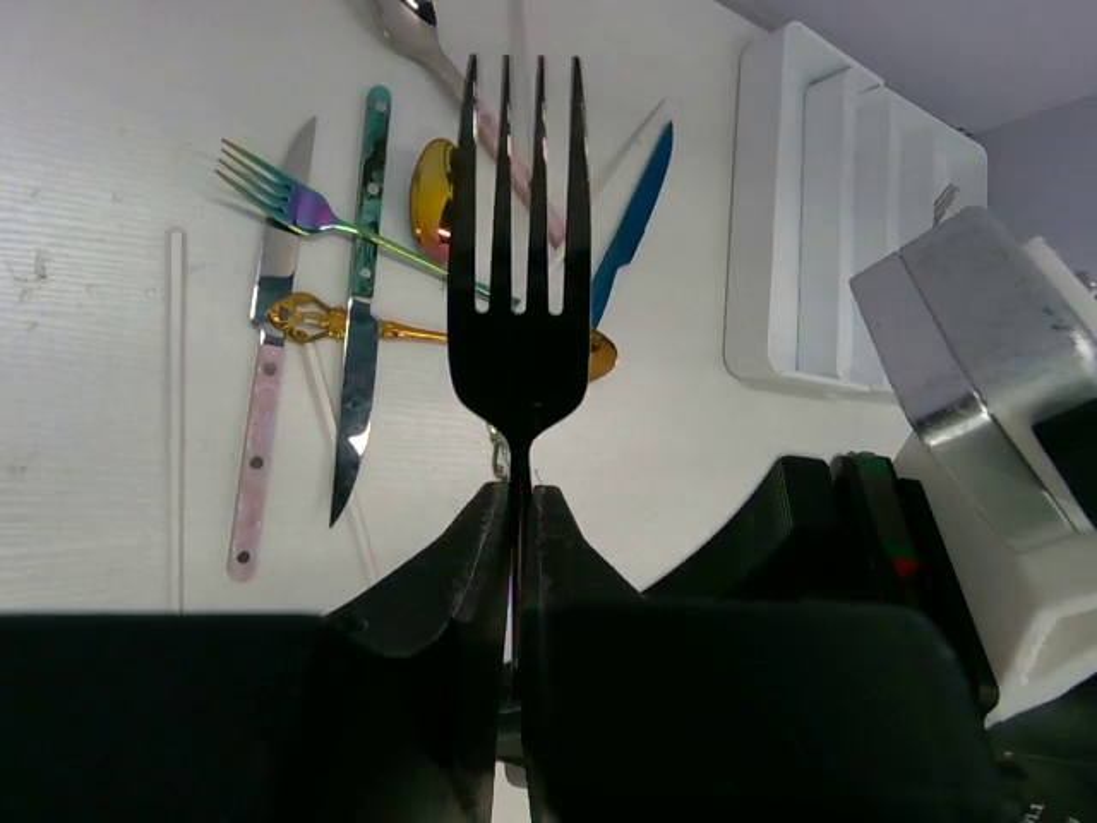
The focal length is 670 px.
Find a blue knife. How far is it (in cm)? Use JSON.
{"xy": [619, 256], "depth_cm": 45.4}
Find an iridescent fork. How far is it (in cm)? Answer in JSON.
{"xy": [283, 198], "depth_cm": 32.9}
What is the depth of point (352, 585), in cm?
35.7
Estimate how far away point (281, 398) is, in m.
0.336
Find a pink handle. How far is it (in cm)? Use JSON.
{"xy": [268, 360], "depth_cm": 33.0}
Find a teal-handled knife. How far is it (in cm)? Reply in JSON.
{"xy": [364, 330], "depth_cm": 35.3}
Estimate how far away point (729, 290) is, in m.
0.514
